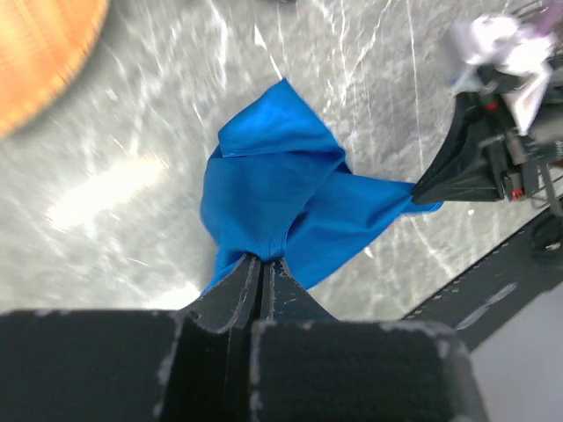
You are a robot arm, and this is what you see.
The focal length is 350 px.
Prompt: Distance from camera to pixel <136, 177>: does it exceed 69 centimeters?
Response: no

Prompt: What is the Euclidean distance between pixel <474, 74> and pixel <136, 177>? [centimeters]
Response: Estimated: 32.8 centimeters.

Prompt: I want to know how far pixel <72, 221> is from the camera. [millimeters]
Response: It's about 363 millimeters away.

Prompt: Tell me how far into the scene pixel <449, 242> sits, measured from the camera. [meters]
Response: Roughly 0.504 meters from the viewpoint.

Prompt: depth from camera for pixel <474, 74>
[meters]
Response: It's 0.208 meters away.

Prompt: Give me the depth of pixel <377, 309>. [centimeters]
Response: Maybe 47.9 centimeters.

